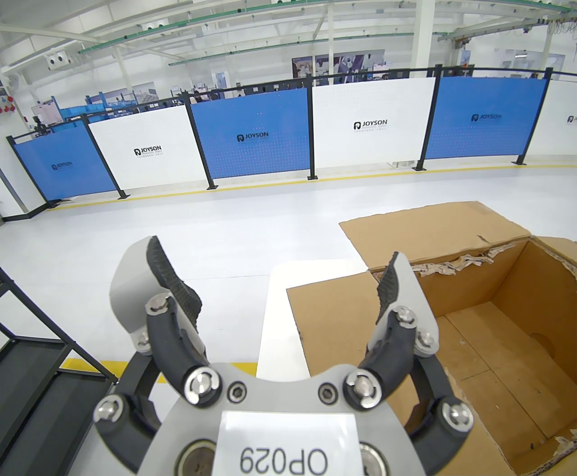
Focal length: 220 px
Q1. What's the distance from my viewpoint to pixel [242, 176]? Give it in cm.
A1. 314.6 cm

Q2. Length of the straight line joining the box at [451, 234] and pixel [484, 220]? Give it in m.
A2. 0.092 m

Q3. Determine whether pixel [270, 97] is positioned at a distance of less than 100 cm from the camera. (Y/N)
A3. N

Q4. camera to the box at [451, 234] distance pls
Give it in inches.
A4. 13.5 in

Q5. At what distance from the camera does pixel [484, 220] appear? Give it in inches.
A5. 14.4 in

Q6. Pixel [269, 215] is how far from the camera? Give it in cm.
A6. 226.3 cm

